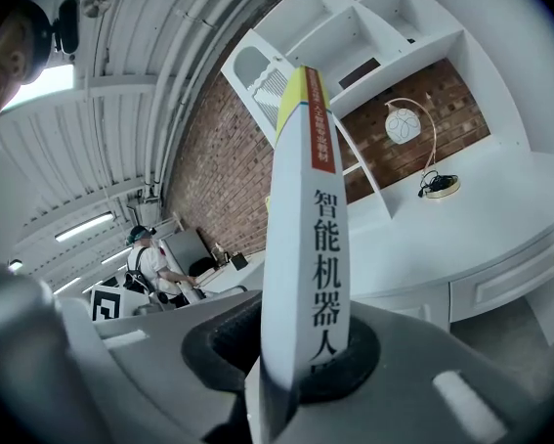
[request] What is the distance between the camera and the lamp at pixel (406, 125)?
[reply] 34.2 cm
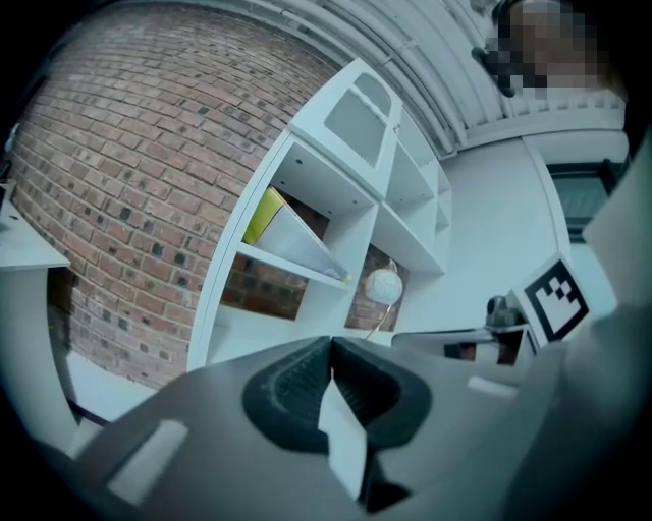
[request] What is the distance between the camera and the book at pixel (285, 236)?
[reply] 33.4 cm
